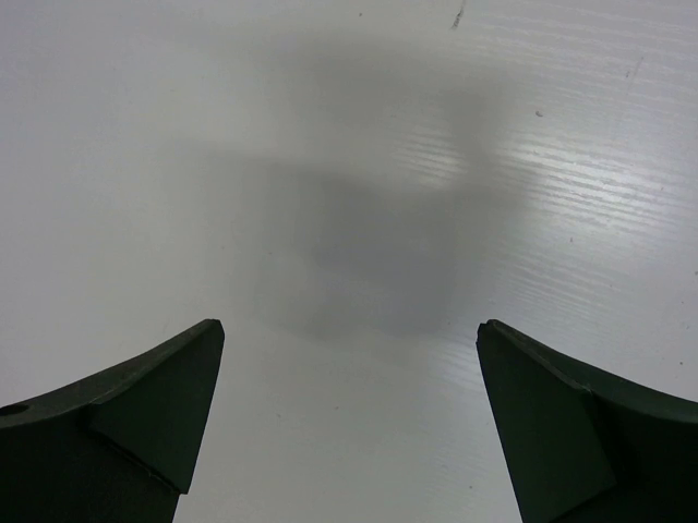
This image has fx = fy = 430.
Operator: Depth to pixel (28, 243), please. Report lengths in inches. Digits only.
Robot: 11.5
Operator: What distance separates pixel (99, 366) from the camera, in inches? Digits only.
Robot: 12.0
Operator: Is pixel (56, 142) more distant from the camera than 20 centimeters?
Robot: Yes
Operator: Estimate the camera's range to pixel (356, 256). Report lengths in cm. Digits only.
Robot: 23.5
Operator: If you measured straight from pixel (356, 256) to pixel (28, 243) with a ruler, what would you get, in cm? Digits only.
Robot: 23.2
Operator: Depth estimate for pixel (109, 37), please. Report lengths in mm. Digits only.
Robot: 237
